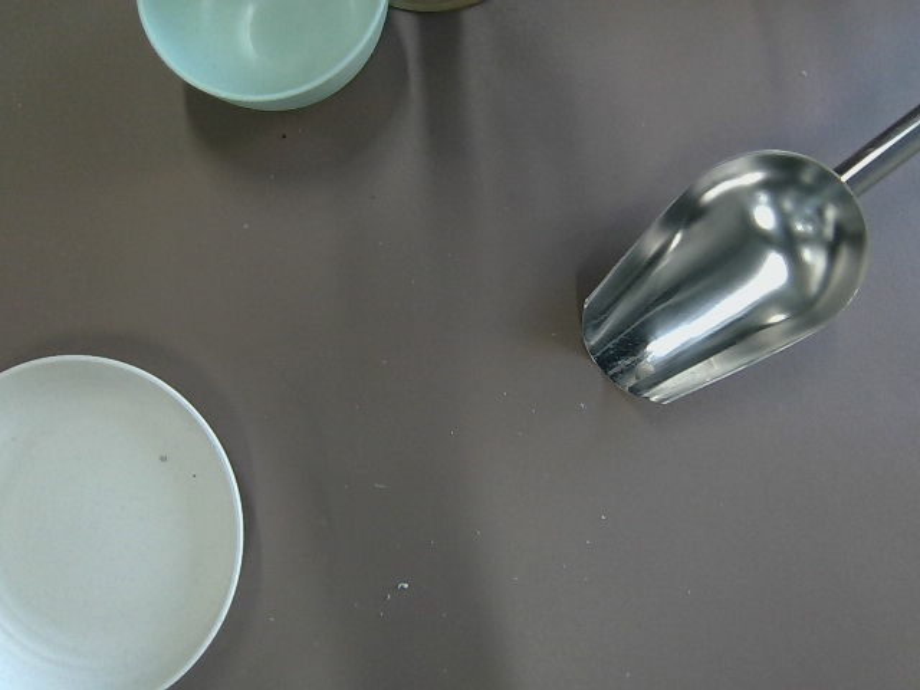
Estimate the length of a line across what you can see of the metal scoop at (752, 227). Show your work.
True size ≈ 9.7 cm
Edges: (721, 164), (806, 335)
Apparent size = √((806 - 721)² + (335 - 164)²) = 191 px
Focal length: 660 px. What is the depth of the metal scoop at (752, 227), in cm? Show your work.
Distance from the camera = focal length × true size / apparent size = 660 × 9.7 / 191 = 33.5 cm
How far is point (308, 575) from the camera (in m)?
0.380
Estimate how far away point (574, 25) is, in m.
0.385
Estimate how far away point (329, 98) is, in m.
0.394
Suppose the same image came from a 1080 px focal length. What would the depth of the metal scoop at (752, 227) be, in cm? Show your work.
Distance from the camera = focal length × true size / apparent size = 1080 × 9.7 / 191 = 54.8 cm
